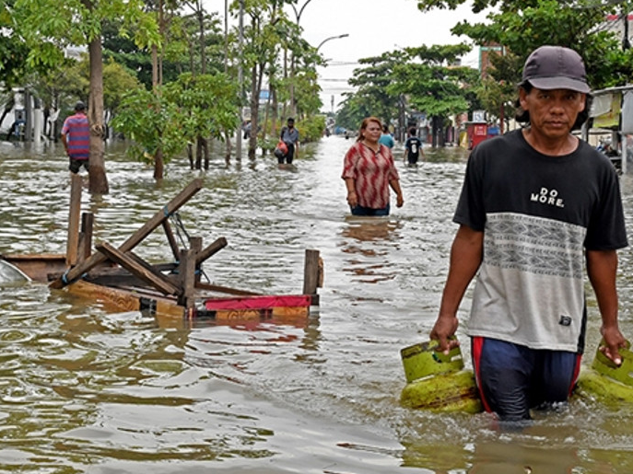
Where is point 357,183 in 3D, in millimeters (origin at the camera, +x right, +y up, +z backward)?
(512, 657, -14080)

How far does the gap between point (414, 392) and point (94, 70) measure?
14234mm

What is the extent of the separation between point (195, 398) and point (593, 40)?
31105 mm

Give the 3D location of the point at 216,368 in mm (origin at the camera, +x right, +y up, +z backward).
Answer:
(-539, -708, -6146)

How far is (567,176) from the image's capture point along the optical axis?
4.59m

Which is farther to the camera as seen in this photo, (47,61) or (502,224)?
(47,61)

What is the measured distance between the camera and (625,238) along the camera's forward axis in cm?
480

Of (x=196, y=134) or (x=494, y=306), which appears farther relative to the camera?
(x=196, y=134)

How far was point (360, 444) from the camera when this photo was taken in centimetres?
475

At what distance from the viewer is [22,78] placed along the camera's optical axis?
45.3 metres

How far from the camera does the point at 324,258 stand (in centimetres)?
1142

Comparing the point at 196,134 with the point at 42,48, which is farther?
the point at 196,134

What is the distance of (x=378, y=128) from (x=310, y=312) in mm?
5522

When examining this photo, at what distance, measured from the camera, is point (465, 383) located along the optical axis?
16.4 feet

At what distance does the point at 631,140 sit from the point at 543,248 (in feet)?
107

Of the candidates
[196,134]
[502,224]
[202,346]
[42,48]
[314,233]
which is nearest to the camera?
[502,224]

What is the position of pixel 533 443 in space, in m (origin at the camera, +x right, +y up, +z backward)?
(0.90, -0.85, -4.70)

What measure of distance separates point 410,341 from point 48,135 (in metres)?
55.5

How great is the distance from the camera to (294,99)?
228ft

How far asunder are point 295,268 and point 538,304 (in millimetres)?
6163

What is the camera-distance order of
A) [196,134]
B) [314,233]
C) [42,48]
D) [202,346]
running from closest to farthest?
[202,346] < [314,233] < [42,48] < [196,134]

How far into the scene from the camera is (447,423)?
4934 mm

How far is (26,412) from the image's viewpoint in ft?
16.7
